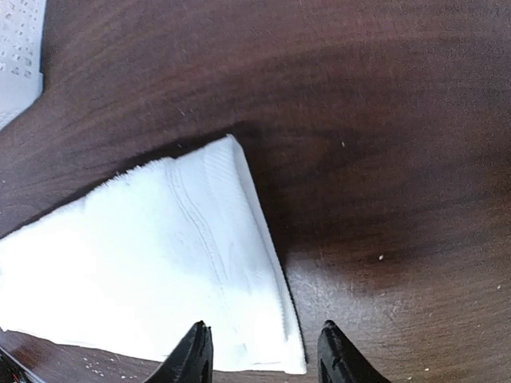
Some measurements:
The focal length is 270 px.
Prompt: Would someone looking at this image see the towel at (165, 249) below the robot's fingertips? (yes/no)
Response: No.

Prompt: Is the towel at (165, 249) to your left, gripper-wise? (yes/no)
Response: Yes.

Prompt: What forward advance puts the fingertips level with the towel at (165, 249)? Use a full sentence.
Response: In the gripper's forward direction, the gap from the tips to the towel at (165, 249) measures 0.045m.

